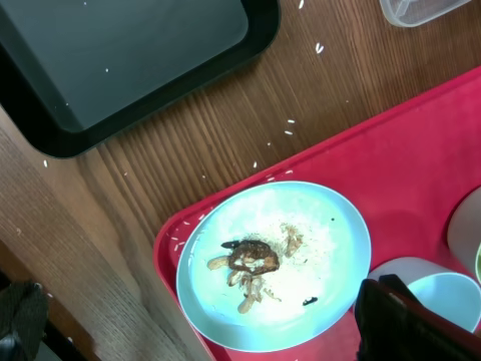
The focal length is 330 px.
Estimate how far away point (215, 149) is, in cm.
27.7
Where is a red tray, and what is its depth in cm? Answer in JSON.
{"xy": [408, 161], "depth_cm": 30.3}
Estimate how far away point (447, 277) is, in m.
0.319
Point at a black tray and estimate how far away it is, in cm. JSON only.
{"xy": [63, 128], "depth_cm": 25.2}
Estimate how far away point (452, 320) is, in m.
0.332
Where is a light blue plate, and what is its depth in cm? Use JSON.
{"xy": [251, 332], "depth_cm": 33.2}
